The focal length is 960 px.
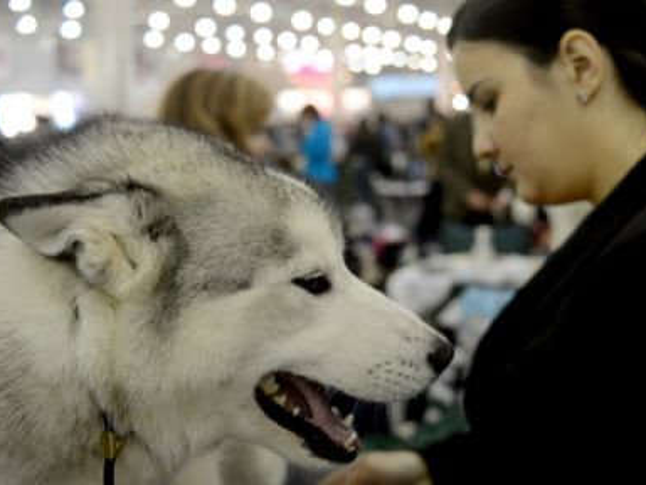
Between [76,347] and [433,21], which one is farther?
[433,21]

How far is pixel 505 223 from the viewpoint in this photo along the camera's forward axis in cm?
475

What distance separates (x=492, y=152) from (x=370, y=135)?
1144 centimetres

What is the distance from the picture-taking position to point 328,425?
1.01 metres

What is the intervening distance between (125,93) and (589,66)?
0.95 meters

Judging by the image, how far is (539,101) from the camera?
130cm

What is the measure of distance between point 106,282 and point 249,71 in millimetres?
1316

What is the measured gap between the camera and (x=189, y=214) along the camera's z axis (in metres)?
1.03

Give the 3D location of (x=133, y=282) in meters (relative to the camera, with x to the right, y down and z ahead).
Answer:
(-0.19, 0.04, 0.98)

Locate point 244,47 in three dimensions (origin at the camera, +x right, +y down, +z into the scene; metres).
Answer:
(-0.28, -0.69, 3.44)

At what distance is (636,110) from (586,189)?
0.45 ft

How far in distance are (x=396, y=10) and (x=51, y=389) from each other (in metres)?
1.53

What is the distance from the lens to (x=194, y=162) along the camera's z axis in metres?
1.04

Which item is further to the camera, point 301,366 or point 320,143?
point 320,143

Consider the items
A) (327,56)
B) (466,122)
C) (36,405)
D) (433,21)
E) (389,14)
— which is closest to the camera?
(36,405)

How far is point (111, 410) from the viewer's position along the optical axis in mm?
931

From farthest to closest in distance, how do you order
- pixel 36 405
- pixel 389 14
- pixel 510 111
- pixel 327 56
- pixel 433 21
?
1. pixel 327 56
2. pixel 389 14
3. pixel 433 21
4. pixel 510 111
5. pixel 36 405

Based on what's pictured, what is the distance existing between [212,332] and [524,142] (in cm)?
54

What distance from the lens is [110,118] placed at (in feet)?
3.59

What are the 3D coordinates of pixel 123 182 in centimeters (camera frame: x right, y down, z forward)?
(-20, -6, 97)

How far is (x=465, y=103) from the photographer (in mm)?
1466

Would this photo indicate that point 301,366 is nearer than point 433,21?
Yes

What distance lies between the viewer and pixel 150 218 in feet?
3.27
